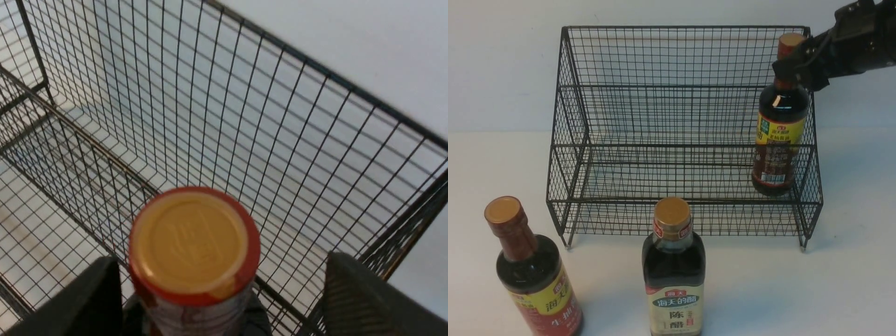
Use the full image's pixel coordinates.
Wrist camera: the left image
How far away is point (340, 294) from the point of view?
10.5 cm

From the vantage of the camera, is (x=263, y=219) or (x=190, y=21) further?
(x=263, y=219)

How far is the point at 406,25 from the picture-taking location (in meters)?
0.23

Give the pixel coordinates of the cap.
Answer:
(194, 242)

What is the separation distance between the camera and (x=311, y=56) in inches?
10.94

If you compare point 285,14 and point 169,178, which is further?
point 169,178

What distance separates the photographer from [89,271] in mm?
102

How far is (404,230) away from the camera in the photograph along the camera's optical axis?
240 millimetres

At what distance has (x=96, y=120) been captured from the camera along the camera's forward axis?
1.611 feet

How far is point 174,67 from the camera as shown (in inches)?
14.48

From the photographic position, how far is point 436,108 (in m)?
0.25

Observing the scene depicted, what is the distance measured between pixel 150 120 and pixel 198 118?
85 millimetres

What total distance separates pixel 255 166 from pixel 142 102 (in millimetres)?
143

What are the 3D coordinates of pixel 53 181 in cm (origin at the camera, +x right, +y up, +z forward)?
(-17.6, -1.4, 43.5)

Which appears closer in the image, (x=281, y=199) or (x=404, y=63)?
(x=404, y=63)

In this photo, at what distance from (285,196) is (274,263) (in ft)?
0.24

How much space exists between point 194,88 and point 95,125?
0.17 meters

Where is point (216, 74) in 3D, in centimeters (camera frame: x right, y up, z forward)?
(-0.5, 7.4, 33.8)
